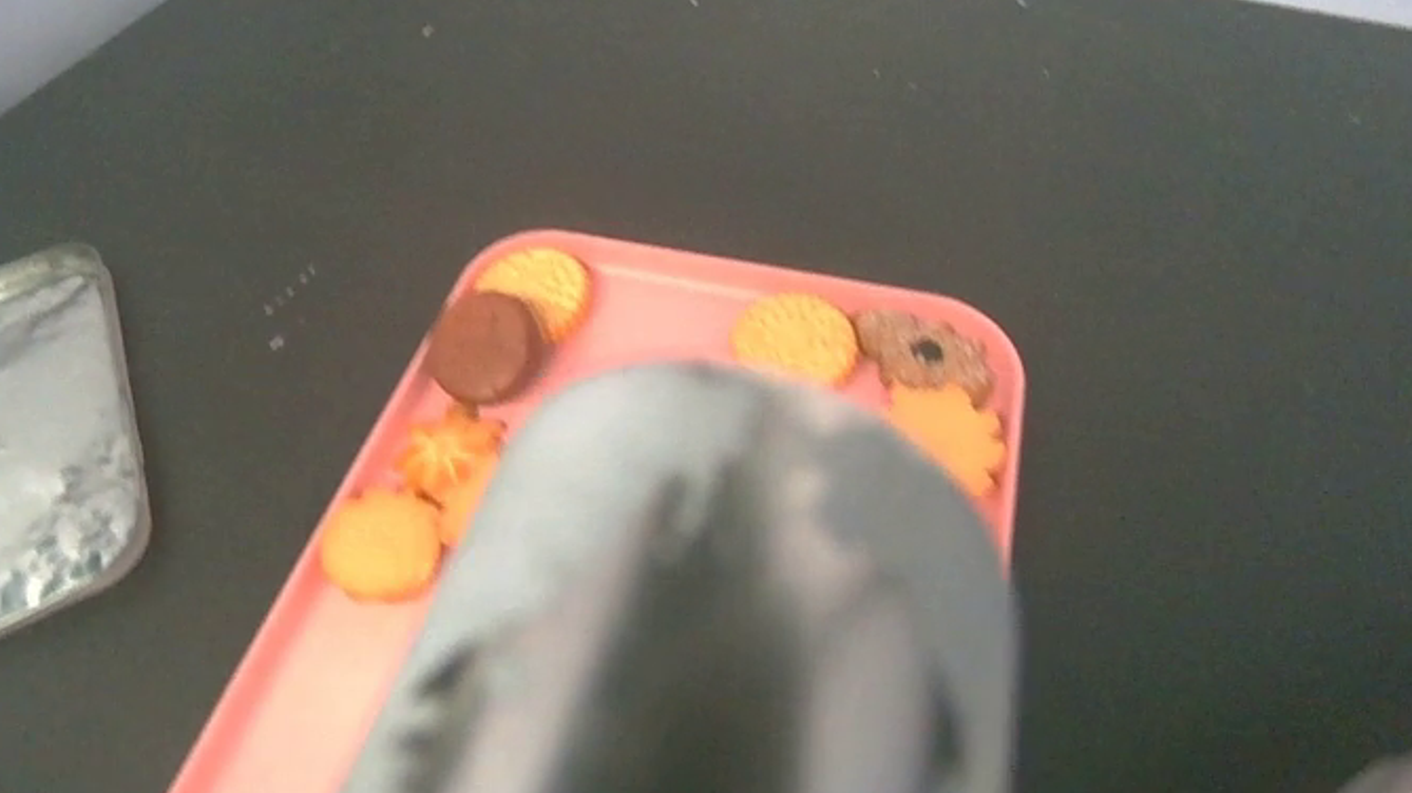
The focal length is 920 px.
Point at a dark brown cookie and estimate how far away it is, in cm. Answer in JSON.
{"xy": [486, 342], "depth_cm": 33.8}
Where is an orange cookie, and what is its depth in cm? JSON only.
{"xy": [792, 332], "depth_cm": 34.1}
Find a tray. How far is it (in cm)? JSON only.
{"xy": [275, 751], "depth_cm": 27.6}
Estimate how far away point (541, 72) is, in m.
0.48
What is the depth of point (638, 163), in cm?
43.0
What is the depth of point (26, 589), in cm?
32.0
